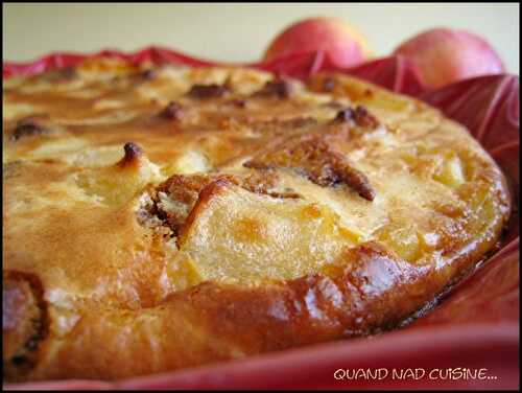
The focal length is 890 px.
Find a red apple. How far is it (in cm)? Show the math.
Location: (450, 55)
Edge pixels: (394, 51), (501, 61)
Apparent size = sqrt((501 - 394)**2 + (61 - 51)**2) = 107 px
Actual size ~ 7.4 cm
Depth = focal length * actual size / apparent size = 890 * 7.4 / 107 = 61.6 cm
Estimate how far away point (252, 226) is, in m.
0.365
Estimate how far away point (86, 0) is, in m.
0.791
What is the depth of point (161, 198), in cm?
38.0
